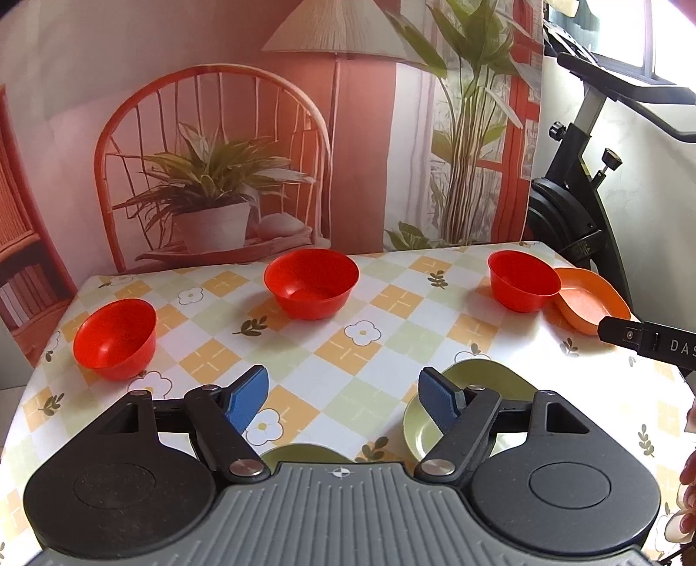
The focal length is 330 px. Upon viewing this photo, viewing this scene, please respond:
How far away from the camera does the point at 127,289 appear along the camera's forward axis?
1.497 ft

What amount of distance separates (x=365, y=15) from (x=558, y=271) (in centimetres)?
53.1

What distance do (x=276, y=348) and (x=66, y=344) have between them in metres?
0.330

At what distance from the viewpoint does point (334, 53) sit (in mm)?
414

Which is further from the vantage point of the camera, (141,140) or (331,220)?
(331,220)

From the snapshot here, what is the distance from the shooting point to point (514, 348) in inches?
14.51

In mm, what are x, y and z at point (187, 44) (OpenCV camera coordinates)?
(-225, -360, 326)

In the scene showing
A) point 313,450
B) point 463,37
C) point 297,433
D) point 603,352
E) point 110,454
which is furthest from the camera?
point 463,37

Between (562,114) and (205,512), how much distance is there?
1.293 m

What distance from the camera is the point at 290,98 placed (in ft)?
1.467

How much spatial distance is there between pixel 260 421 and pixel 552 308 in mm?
440

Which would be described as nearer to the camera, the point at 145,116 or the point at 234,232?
the point at 145,116

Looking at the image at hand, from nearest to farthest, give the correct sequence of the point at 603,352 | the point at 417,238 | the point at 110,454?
the point at 110,454 → the point at 603,352 → the point at 417,238

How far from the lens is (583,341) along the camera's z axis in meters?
0.370

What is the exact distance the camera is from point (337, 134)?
51.4cm

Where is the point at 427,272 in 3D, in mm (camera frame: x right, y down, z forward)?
(135, -33, 500)

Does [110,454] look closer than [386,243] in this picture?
Yes

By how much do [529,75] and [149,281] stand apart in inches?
34.81

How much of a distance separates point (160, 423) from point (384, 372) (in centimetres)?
28.4

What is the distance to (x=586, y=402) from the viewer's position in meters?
0.293

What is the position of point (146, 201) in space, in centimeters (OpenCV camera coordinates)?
(-33.8, -15.7, 47.0)

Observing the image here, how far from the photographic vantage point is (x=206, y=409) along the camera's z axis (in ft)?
0.272

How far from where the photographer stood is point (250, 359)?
35.5 cm
